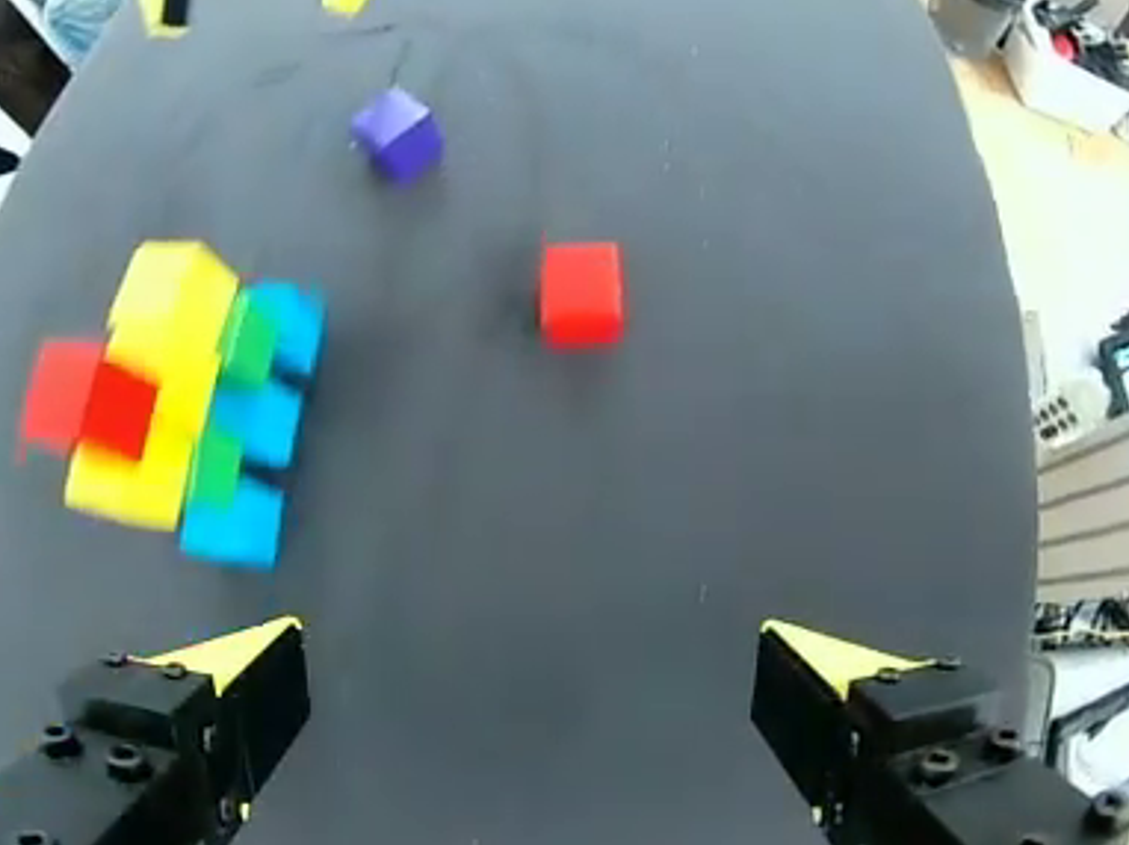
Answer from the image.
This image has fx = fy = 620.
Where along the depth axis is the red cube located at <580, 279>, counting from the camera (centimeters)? 23.1
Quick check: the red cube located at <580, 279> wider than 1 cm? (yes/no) yes
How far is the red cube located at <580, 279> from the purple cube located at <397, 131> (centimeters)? 11.9
